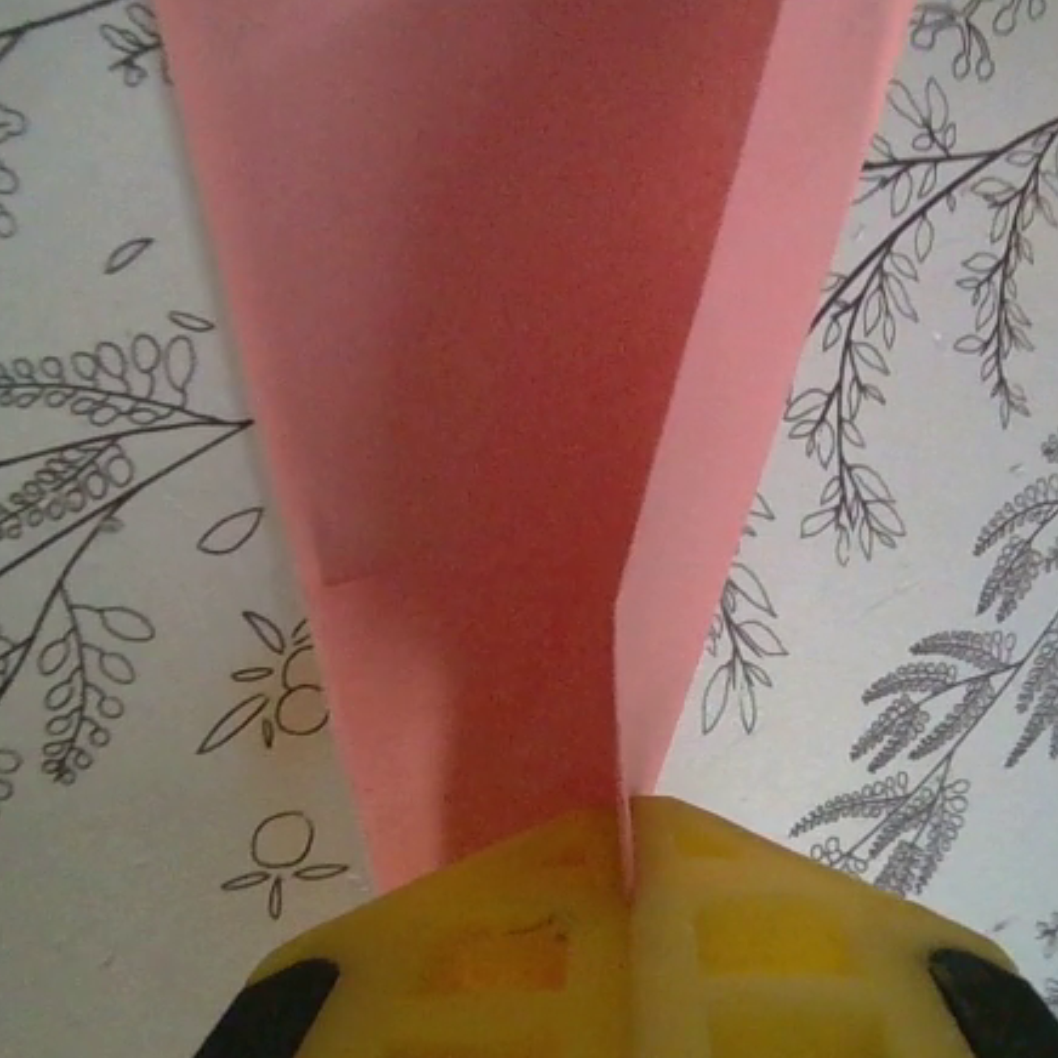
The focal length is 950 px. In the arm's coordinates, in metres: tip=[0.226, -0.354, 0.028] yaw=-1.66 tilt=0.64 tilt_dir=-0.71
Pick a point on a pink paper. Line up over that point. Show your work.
Pink paper: pixel (527, 163)
Going straight down, the gripper lands at: (589, 819)
Offset right in the picture ~ -0.007 m
Offset up in the picture ~ 0.071 m
Picture right, in the arm's axes = (cos(yaw), sin(yaw)) = (cos(-1.66), sin(-1.66)) = (-0.089, -0.996)
Picture up, in the arm's axes = (-sin(yaw), cos(yaw)) = (0.996, -0.089)
Move = offset right * picture right + offset up * picture up = -0.007 * (-0.089, -0.996) + 0.071 * (0.996, -0.089) = (0.071, 0.001) m
New position = tip + move = (0.226, -0.354) + (0.071, 0.001) = (0.297, -0.353) m
Length of the move = sqrt(0.071**2 + 0.001**2) = 0.071 m
Lined up already (within 0.02 m)? 0.071 >= 0.02, so no
